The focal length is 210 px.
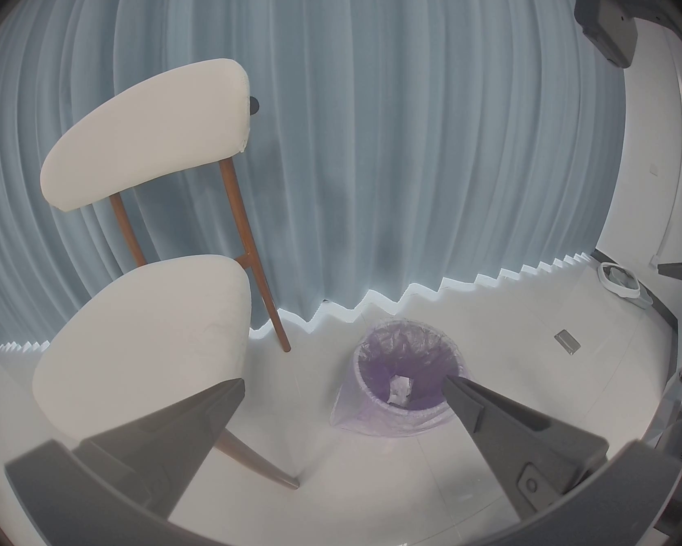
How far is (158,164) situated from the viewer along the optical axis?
29.2 centimetres

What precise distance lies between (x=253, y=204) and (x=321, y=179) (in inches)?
8.79

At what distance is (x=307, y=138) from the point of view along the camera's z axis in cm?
52.6

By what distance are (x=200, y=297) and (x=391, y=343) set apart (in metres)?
0.387

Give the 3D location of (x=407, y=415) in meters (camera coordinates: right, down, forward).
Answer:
(0.115, 0.245, 0.309)

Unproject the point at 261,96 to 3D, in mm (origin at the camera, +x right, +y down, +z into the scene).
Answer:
(-186, -419, 391)

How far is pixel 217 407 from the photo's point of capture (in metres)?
0.067

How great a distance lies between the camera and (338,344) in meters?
0.734

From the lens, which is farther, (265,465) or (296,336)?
(296,336)

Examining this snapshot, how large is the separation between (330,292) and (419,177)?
534mm

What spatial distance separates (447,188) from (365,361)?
64.5 cm

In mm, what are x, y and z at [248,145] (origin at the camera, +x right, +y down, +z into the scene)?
(-252, -350, 496)

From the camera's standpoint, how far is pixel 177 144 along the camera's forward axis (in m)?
0.269

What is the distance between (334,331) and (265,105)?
750mm

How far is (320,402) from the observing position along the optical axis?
0.553m

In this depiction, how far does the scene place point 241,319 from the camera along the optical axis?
0.250 m

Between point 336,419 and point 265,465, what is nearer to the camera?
point 265,465

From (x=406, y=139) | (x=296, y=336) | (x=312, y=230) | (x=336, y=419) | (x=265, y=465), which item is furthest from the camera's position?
(x=296, y=336)

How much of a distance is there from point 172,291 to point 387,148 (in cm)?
66.3

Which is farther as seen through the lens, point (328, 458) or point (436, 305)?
point (436, 305)

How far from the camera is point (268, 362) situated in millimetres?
675

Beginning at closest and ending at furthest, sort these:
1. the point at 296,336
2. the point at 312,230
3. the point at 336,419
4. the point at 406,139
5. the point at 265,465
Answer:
the point at 265,465
the point at 336,419
the point at 406,139
the point at 312,230
the point at 296,336

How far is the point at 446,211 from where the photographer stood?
28.33 inches
